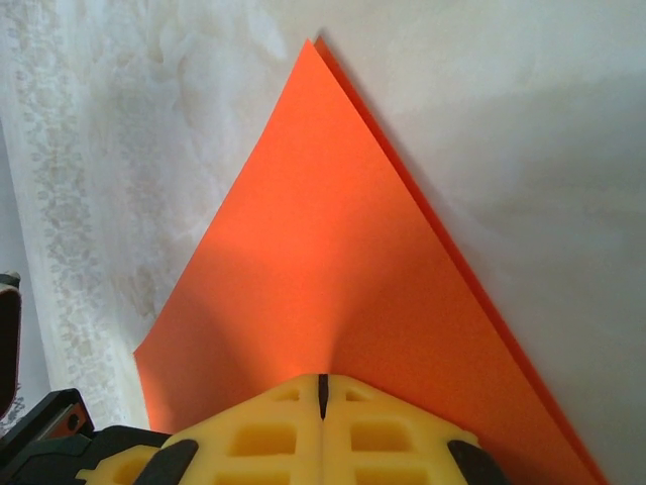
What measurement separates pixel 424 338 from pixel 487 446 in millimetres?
20

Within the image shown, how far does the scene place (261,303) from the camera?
0.370ft

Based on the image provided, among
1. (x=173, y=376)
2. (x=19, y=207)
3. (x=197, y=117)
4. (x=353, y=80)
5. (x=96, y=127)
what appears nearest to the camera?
(x=353, y=80)

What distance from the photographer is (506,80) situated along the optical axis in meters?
0.06

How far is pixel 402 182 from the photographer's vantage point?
71mm

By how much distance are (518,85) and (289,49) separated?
2.10 inches

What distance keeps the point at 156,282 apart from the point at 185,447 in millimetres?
128

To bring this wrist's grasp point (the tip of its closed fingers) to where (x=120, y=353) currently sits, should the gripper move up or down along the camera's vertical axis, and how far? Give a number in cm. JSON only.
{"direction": "down", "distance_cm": 3.2}

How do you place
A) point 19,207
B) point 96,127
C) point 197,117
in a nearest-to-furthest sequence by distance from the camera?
point 197,117 → point 96,127 → point 19,207

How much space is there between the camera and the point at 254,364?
122mm

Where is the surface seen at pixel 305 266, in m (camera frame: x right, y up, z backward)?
(-0.004, -0.005, -0.095)

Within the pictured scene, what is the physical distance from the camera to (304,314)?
0.10 m

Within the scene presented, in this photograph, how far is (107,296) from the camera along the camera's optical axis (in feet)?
0.82

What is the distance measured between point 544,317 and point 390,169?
0.04 meters

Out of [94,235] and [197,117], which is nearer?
[197,117]

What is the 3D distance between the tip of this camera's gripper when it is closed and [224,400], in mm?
65

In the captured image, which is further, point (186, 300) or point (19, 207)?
point (19, 207)

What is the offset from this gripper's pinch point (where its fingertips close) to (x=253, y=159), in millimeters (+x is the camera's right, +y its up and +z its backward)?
(-19, 58, -11)

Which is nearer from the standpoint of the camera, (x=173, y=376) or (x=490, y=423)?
(x=490, y=423)

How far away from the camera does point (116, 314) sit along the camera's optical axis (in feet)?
0.79

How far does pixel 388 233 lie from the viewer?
0.07 m

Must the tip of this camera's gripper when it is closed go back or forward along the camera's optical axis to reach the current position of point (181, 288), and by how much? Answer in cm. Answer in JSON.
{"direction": "forward", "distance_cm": 6.3}

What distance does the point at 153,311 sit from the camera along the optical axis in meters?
0.19

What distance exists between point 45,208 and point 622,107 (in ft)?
1.48

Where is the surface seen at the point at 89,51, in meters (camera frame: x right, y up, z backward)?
(-0.118, 0.099, -0.198)

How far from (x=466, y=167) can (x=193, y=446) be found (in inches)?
2.43

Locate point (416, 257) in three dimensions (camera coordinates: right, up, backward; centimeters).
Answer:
(1.7, -0.2, -7.1)
